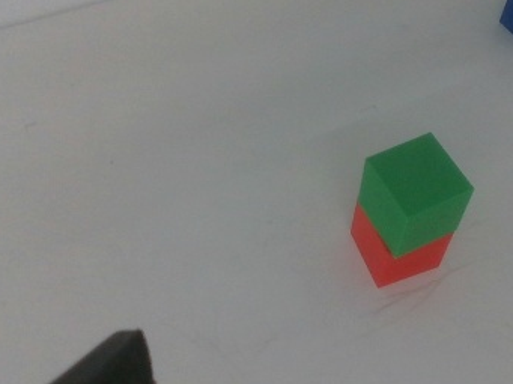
Q1. Is the green cube near (415, 188) too big across to fit between gripper fingers set to 1.5 inches? Write 1 for yes and 0 for no.
A1. 1

Q2. Which direction must the green cube near (415, 188) be moved, horizontally, to be centred in the photograph?
A2. left

